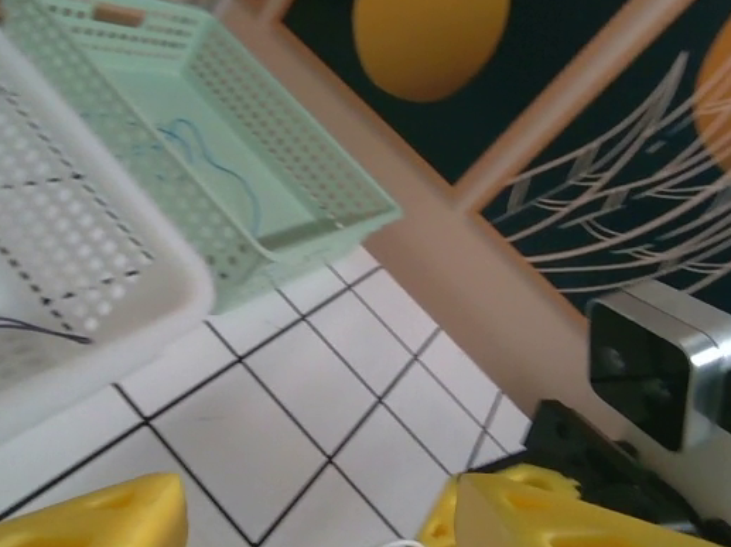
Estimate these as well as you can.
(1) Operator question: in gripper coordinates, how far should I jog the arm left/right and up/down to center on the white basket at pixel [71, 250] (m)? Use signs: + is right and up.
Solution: (-0.14, -0.05)
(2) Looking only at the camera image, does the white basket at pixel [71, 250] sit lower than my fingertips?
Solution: no
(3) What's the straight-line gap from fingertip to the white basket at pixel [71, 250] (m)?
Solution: 0.28
